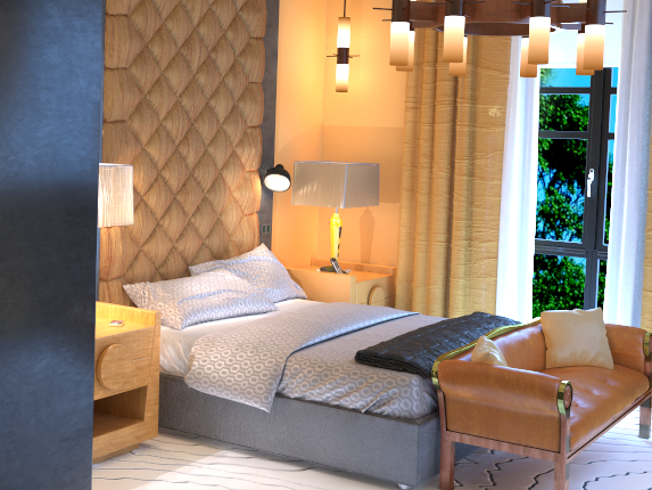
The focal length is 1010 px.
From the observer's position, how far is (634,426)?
589 cm

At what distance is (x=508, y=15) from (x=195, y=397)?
244 centimetres

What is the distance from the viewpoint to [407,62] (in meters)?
4.72

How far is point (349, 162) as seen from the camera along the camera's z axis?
7.21m

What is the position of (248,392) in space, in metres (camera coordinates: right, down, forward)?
(-0.38, 0.71, 4.92)

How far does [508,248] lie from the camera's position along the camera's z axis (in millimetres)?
6705

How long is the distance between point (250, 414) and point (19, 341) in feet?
5.56

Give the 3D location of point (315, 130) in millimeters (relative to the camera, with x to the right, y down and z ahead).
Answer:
(-77, -854, 7502)

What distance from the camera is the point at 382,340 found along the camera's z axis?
17.3 ft

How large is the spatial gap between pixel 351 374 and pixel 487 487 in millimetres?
816

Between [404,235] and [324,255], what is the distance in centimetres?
81

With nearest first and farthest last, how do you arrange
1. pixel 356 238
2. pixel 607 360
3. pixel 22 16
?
pixel 22 16 < pixel 607 360 < pixel 356 238

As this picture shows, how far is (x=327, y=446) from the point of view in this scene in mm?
4810

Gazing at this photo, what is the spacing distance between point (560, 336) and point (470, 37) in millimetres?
2209

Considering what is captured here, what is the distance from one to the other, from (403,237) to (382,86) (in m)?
1.13

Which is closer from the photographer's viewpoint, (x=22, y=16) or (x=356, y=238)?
(x=22, y=16)

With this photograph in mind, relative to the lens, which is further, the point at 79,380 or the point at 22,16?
the point at 79,380

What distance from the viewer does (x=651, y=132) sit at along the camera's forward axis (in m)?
6.21

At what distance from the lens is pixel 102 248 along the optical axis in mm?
5575

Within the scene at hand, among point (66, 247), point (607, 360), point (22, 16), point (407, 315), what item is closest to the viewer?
point (22, 16)

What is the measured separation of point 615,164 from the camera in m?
6.38

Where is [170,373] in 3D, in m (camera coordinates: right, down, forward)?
(-0.82, 0.67, 5.32)

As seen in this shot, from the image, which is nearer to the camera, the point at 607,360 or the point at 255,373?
the point at 255,373
